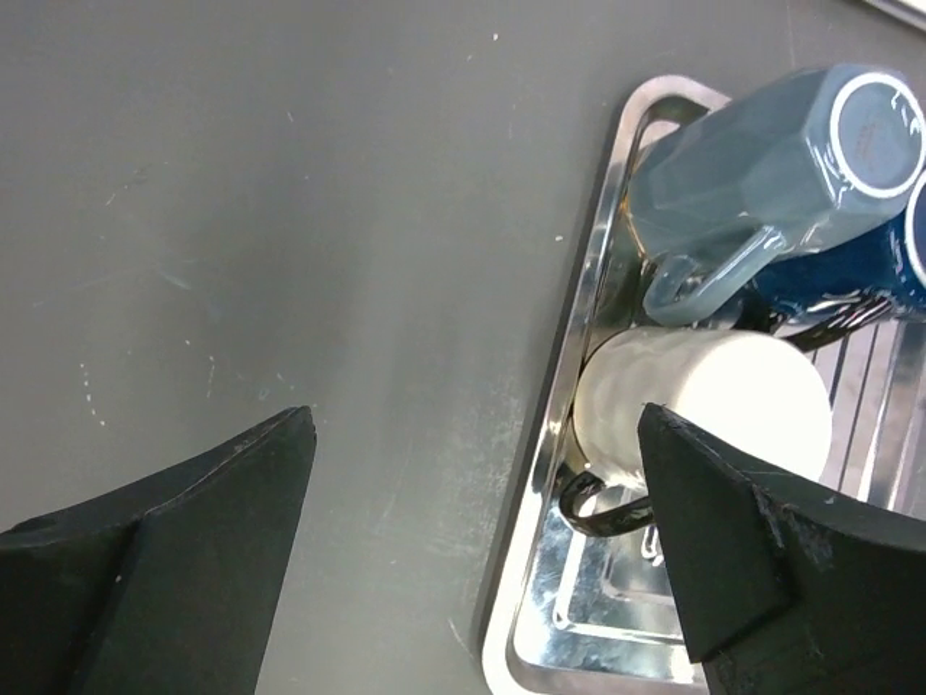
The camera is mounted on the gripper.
Because of the grey-blue mug at pixel (802, 165), which side of the frame is the risky lane, right or left? right
After applying np.flipud to the image, which would appear higher, the dark blue mug at pixel (870, 278) or the grey-blue mug at pixel (802, 165)? the dark blue mug
